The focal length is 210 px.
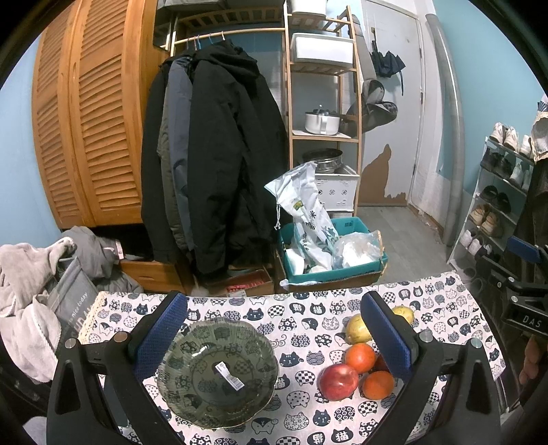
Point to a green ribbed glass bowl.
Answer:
(219, 372)

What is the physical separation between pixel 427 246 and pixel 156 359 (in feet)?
5.547

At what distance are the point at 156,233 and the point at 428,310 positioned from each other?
887 millimetres

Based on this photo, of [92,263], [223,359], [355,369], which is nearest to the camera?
[355,369]

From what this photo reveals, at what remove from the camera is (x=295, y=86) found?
872 mm

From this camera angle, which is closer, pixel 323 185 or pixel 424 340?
pixel 424 340

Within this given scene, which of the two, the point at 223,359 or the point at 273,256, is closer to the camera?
the point at 223,359

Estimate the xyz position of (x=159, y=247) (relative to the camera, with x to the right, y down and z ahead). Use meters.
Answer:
(-0.399, 0.057, 0.669)

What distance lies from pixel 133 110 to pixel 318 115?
68.3 centimetres

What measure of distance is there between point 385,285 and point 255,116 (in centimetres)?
63.3

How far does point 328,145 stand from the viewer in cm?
102.2

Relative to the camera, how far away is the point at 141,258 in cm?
86.8

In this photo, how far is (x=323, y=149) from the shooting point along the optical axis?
38.64 inches

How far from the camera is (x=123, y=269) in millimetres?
844

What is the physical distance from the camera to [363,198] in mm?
1755

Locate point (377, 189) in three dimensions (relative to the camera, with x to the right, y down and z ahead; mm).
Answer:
(945, -376, 1708)

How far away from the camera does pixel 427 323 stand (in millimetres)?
406

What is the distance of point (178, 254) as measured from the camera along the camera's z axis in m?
0.701
